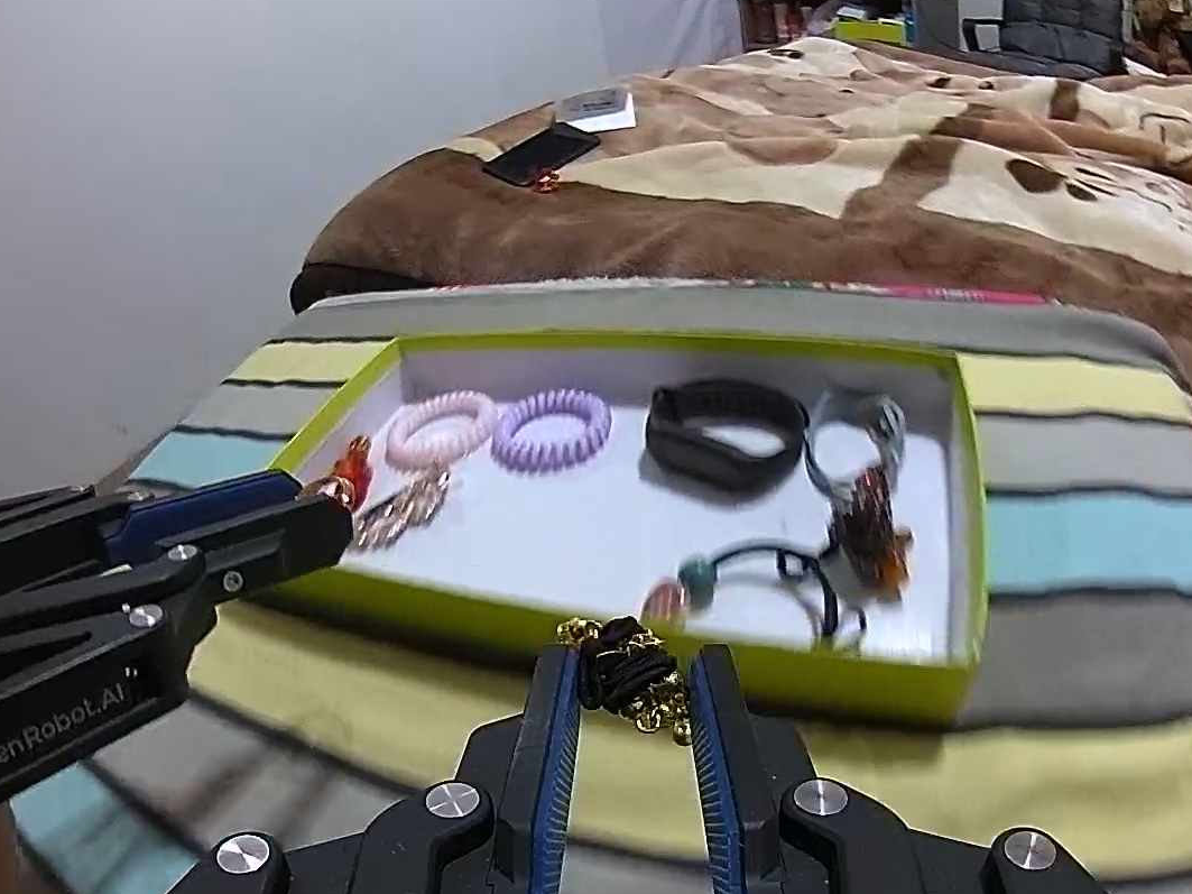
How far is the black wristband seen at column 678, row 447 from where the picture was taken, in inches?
approx. 10.4 inches
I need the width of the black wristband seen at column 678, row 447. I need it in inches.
approx. 2.4 inches
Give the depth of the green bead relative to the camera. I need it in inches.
approx. 8.7 inches
